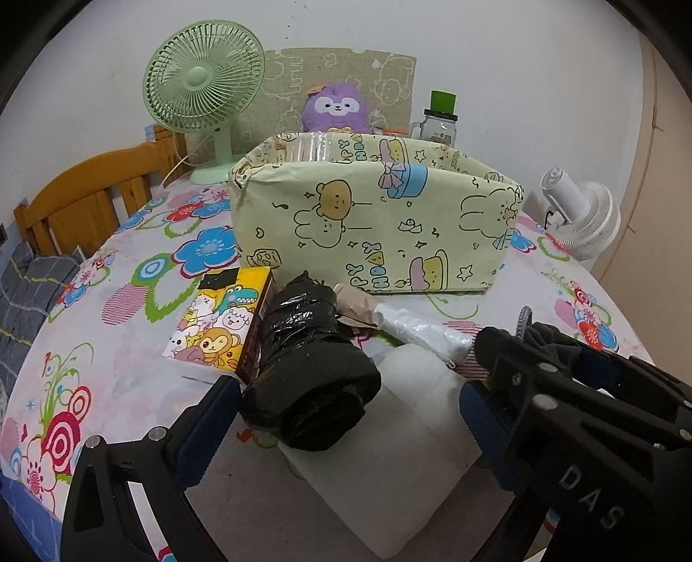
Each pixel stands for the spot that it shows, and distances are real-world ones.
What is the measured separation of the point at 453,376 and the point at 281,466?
0.310 ft

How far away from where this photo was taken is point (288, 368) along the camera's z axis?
89mm

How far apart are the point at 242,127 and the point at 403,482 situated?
0.695 meters

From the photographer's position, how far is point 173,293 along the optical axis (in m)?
0.194

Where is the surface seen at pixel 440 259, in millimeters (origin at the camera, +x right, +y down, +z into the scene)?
(65, -30, 177)

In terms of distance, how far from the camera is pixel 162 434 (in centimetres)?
6.1

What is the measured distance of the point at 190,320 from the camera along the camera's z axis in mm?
135

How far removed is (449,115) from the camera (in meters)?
0.406

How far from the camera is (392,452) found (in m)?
0.104

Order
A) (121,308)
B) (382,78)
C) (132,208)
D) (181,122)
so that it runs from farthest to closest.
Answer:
(132,208)
(382,78)
(181,122)
(121,308)

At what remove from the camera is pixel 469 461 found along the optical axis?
0.322 feet

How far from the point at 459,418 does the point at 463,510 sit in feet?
0.168

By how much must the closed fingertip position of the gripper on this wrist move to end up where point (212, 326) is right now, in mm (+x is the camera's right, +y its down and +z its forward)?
(-73, -21, 0)

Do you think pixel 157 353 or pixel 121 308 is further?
pixel 121 308

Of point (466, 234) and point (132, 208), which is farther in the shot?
point (132, 208)

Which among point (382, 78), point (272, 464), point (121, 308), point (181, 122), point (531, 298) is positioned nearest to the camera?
point (272, 464)

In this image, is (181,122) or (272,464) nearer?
(272,464)

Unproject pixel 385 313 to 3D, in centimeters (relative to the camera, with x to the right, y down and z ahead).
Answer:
(2.2, 0.7, 15.7)

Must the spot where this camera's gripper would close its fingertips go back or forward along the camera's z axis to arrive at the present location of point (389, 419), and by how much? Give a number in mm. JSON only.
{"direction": "back", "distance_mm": 20}

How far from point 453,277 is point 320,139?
7.48 inches

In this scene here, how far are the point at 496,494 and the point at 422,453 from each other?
2.13 inches

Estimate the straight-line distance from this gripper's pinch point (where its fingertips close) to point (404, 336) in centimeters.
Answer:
4.2

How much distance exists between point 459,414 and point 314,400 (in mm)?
71

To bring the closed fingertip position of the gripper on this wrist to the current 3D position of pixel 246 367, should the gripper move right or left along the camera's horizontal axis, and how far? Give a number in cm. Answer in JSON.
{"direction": "left", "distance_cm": 5.2}

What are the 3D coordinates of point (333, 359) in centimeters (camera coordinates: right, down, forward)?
(-0.5, 2.0, 9.0)

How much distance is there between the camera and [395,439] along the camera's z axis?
0.106m

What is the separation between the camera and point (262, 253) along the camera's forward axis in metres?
0.159
